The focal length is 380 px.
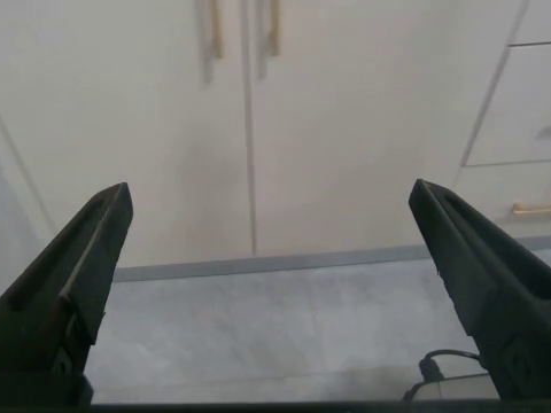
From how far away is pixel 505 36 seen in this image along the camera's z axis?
1.975 feet

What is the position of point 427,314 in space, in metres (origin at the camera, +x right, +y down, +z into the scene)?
(0.332, 0.240, 0.857)

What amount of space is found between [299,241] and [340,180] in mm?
171

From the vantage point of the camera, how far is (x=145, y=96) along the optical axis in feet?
1.843

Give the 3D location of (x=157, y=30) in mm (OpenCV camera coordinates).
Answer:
(-163, -243, 507)

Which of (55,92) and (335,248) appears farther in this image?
(335,248)

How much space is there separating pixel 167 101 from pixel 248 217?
0.282m

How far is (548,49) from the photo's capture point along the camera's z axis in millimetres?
625

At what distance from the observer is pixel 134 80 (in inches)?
21.42

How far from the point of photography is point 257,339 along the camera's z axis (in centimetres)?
80.4

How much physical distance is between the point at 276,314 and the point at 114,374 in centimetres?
36.0

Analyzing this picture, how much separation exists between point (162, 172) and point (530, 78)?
636mm

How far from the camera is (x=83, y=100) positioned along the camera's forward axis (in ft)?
1.799

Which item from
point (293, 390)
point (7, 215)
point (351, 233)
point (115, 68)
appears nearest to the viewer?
point (115, 68)

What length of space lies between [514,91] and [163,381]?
826 mm

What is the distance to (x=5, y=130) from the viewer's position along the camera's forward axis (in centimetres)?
55.5

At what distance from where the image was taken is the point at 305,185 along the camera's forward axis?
723 millimetres

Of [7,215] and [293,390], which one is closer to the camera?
[7,215]

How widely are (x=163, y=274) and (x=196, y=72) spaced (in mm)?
528

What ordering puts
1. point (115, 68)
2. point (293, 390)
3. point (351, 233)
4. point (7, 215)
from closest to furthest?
point (115, 68), point (7, 215), point (293, 390), point (351, 233)

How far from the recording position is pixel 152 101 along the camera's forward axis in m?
0.569

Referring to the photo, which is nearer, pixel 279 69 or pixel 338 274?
pixel 279 69

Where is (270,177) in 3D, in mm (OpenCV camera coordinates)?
(-13, -54, 697)
